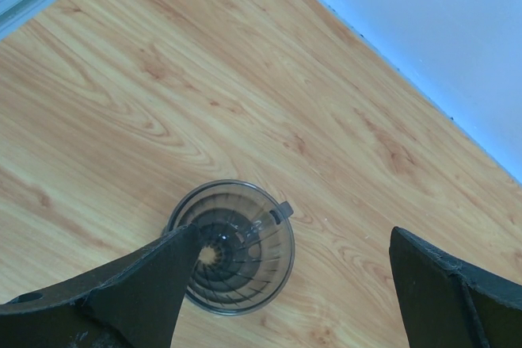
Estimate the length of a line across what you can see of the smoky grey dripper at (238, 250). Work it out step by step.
Real span ≈ 10.5 cm
Edge pixels: (213, 180), (259, 307)
Apparent span = sqrt((259 - 213)^2 + (307 - 180)^2) = 135 px
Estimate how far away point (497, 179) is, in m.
0.627
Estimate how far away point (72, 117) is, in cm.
31.1
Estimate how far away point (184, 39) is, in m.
0.390
